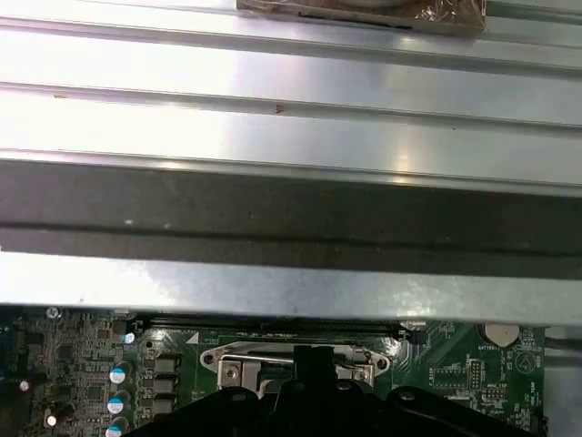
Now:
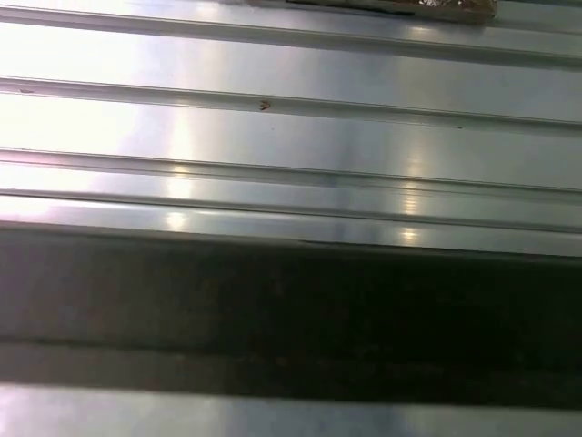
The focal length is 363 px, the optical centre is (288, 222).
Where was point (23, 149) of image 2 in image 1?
[59, 149]
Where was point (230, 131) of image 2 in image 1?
[249, 132]
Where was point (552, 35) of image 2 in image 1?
[533, 47]
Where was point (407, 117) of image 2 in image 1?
[408, 120]
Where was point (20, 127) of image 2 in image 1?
[57, 129]
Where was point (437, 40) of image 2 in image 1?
[433, 51]
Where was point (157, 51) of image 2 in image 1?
[182, 60]
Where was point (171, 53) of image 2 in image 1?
[194, 61]
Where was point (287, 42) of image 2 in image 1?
[300, 52]
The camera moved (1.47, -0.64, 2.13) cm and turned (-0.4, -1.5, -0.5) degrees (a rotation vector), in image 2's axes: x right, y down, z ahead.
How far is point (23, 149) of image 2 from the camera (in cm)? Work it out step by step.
Same point in image 1: (59, 149)
Lens distortion: small
With the camera's turn undone = (59, 149) rotated by (0.4, 1.5, 0.5) degrees = (72, 146)
Shift in x = 72 - 23 = 49 px
Pixels from centre = 72 - 288 = -216 px
Depth = (focal length × move right - pixels from centre × move ahead) / shift = (363 × 1.47 - (-216) × 2.13) / 49 = (533.61 - (-460.08)) / 49 = 993.69 / 49 = 20.3 cm
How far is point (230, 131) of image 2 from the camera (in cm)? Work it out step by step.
Same point in image 1: (249, 132)
Lens distortion: small
With the camera's turn undone = (249, 132) rotated by (0.4, 1.5, 0.5) degrees = (259, 129)
Shift in x = 259 - 230 = 29 px
Pixels from centre = 259 - 288 = -29 px
Depth = (focal length × move right - pixels from centre × move ahead) / shift = (363 × 1.47 - (-29) × 2.13) / 29 = (533.61 - (-61.77)) / 29 = 595.38 / 29 = 20.5 cm
